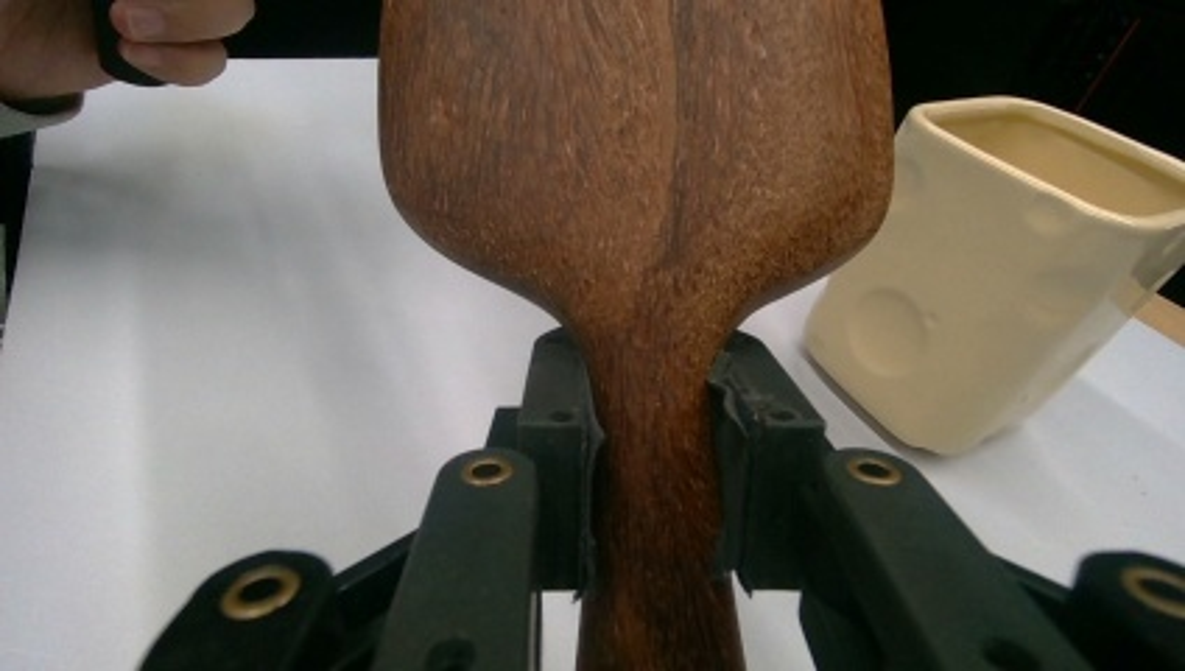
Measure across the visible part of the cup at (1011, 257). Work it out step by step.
True size: about 13.3 cm
Opposite edges: (920, 446), (1078, 119)
Apparent size = sqrt((1078 - 920)^2 + (446 - 119)^2) = 363 px
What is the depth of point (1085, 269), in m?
0.170
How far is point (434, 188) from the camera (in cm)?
8.8
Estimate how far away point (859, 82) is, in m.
0.088
